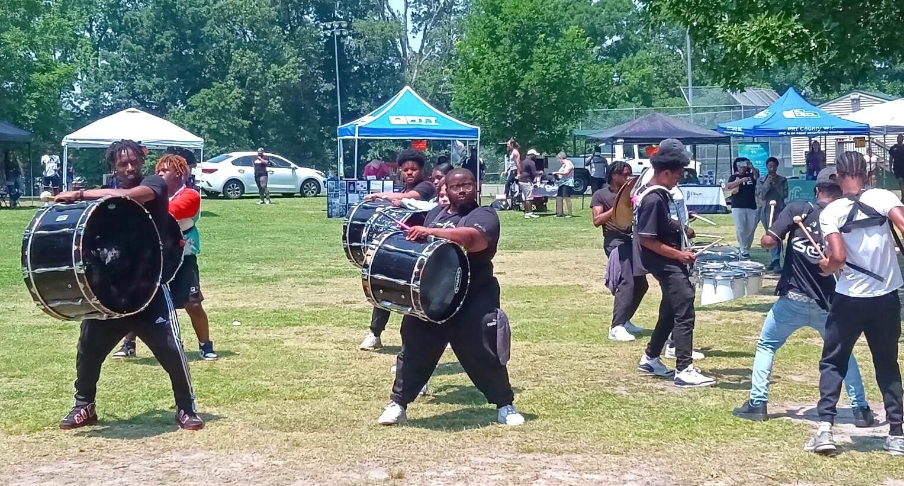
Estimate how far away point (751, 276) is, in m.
8.078
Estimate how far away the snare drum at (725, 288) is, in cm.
800.0
